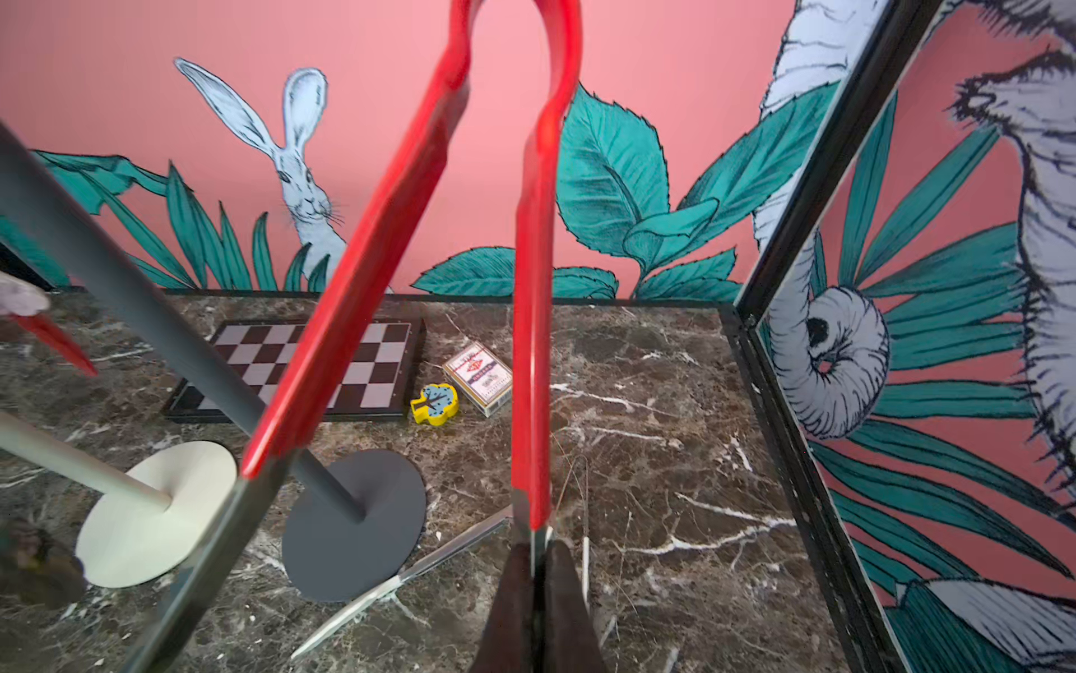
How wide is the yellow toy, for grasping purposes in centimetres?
5.8
